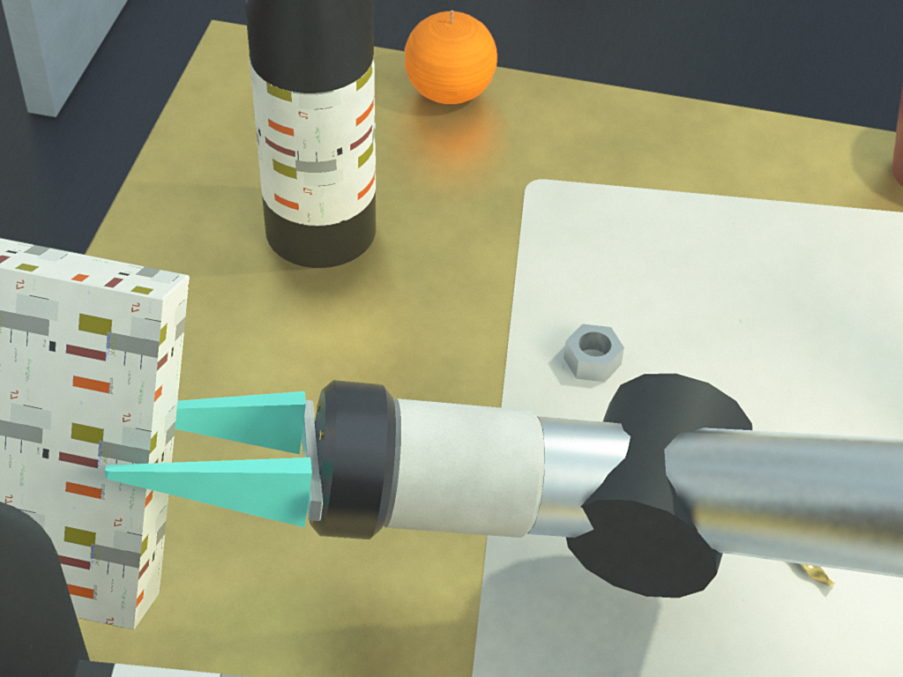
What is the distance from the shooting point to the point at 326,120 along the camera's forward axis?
0.925 metres

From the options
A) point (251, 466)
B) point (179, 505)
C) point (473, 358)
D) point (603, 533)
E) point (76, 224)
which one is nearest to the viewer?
point (251, 466)

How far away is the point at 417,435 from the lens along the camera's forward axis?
74.5 centimetres

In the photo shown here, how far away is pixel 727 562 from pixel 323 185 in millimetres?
342

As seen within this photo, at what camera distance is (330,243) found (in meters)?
1.004

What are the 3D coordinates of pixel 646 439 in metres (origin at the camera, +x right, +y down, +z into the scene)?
(0.098, 0.051, 0.766)

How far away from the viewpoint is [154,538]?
0.757 m

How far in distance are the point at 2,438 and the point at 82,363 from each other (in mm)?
60

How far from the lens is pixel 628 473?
0.754m

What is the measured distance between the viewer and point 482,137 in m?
1.112

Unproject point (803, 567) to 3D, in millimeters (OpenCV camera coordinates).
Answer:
(200, 130, 866)

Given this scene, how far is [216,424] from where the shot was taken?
78.5 cm

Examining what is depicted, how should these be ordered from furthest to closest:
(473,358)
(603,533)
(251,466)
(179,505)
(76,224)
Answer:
(76,224) → (473,358) → (179,505) → (603,533) → (251,466)

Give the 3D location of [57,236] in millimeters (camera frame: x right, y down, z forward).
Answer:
(-526, -136, 2034)

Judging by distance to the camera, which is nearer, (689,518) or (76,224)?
(689,518)

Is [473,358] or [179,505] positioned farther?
[473,358]

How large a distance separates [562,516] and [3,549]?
29.8cm

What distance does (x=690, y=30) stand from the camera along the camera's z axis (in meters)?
2.369

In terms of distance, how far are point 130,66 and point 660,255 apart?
1.428 meters

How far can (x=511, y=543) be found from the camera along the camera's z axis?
878 millimetres

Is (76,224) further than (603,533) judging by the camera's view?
Yes

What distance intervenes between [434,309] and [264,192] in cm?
13.5

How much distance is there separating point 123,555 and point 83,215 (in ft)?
4.569
